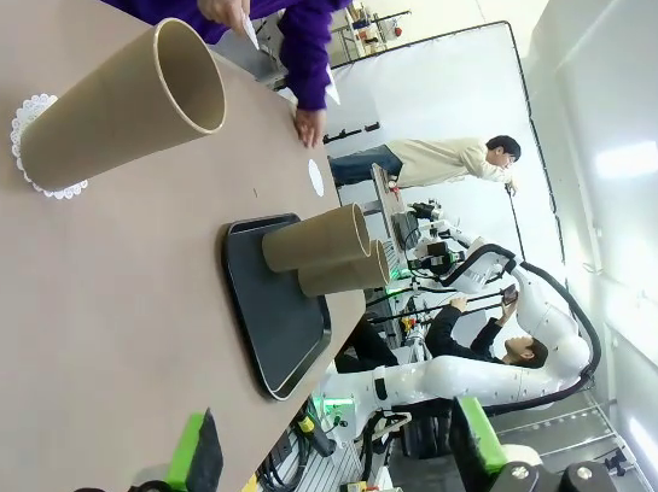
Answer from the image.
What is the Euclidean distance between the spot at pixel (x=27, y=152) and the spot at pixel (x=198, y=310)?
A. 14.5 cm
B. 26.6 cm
B
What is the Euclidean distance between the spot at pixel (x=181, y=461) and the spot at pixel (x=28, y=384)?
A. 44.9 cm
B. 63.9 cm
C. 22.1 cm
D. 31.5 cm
C
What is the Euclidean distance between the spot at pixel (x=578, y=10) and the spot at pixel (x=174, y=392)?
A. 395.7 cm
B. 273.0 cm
A
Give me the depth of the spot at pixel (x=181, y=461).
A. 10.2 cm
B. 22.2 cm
A
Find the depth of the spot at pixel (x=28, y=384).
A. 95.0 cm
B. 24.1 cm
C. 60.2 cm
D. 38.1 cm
B
